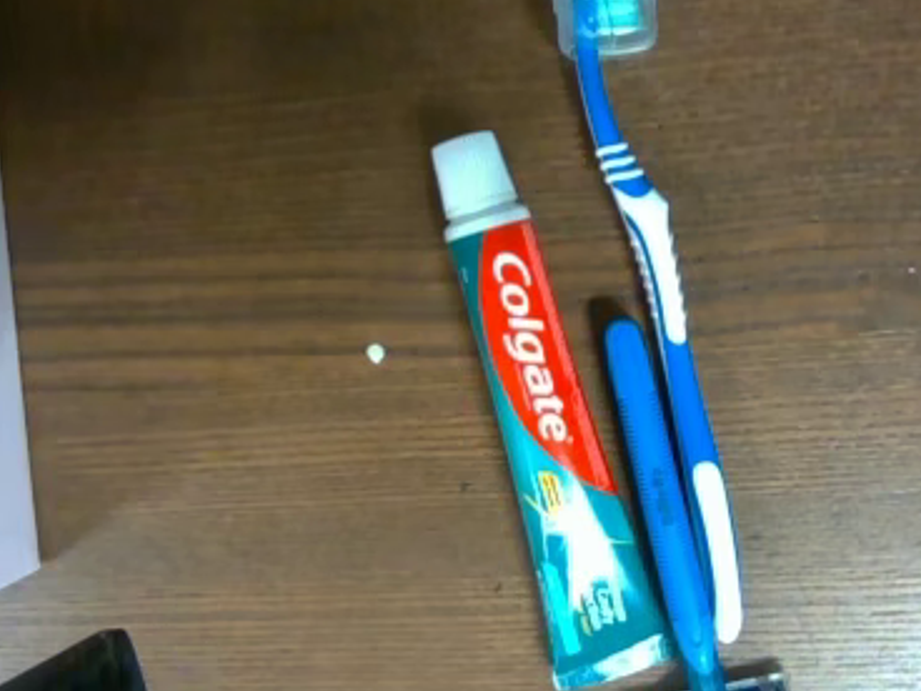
Which half of the picture would contain the toothpaste tube, right or left, after a flip that keeps the top and bottom edges where they are? -> left
If you kept only the pixel columns with index above width / 2, would the toothpaste tube still be visible? -> yes
